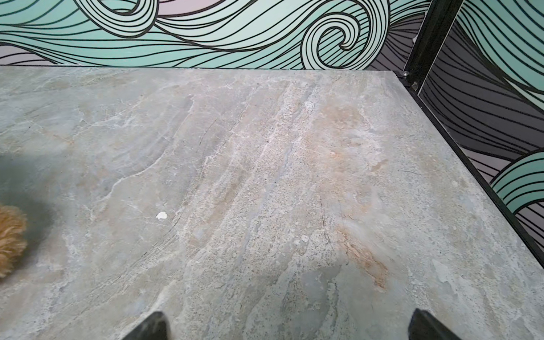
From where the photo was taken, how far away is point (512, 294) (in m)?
0.172

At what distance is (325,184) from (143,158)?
188 mm

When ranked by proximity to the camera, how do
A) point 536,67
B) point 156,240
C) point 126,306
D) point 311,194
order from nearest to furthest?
1. point 126,306
2. point 156,240
3. point 311,194
4. point 536,67

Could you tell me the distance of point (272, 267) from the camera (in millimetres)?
185

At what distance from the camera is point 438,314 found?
0.532 ft

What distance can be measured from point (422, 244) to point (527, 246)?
0.335 feet

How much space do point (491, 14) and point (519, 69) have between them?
0.088 m

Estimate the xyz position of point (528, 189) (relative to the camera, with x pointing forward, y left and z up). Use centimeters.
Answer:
(26.3, -29.6, -2.2)

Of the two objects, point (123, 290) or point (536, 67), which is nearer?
point (123, 290)

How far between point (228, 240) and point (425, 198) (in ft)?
0.627

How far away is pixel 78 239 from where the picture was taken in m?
0.199

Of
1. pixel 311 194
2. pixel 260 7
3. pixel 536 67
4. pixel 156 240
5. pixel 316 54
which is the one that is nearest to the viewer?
pixel 156 240

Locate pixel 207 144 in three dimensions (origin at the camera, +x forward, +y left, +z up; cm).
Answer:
(27.8, 7.0, 2.5)

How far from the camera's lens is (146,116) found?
12.16 inches

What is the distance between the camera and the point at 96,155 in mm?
262

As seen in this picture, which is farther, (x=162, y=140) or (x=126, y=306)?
(x=162, y=140)

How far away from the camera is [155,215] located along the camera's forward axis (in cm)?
21.5

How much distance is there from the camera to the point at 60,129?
288 millimetres

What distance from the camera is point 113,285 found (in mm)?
176

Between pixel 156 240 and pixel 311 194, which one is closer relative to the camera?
pixel 156 240

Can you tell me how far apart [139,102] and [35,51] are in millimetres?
225

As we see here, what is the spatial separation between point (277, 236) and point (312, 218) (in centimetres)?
3.5

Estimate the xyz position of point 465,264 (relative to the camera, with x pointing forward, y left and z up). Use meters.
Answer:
(0.188, -0.159, -0.073)
